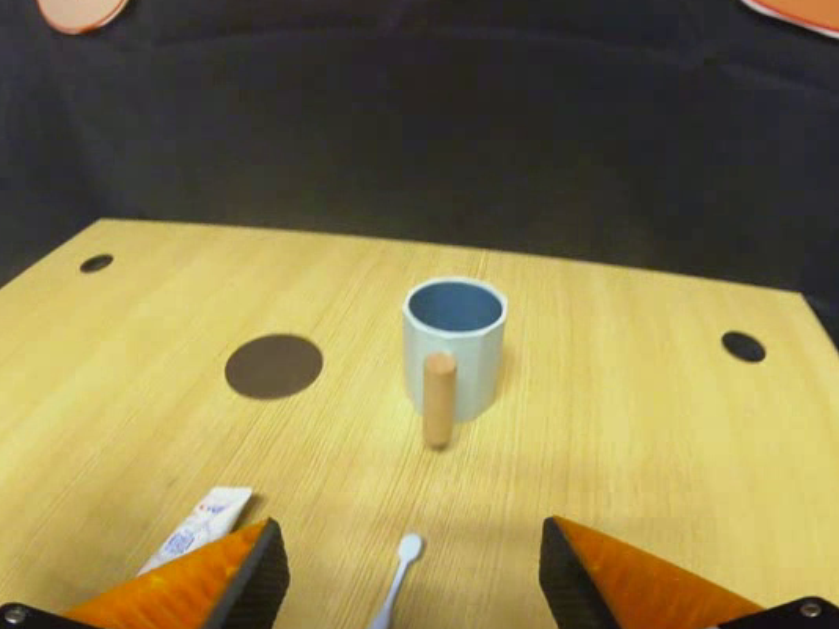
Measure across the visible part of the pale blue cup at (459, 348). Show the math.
Actual size ≈ 6.7 cm
Endpoints: (405, 340), (500, 354)
Apparent size = sqrt((500 - 405)^2 + (354 - 340)^2) = 96 px
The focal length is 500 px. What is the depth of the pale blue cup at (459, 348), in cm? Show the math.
Distance = focal length * actual size / apparent size = 500 * 6.7 / 96 = 34.9 cm
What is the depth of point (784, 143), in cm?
39.0
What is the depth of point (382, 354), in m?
0.448
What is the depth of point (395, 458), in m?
0.345
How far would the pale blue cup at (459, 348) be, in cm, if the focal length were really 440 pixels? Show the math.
Distance = focal length * actual size / apparent size = 440 * 6.7 / 96 = 30.7 cm
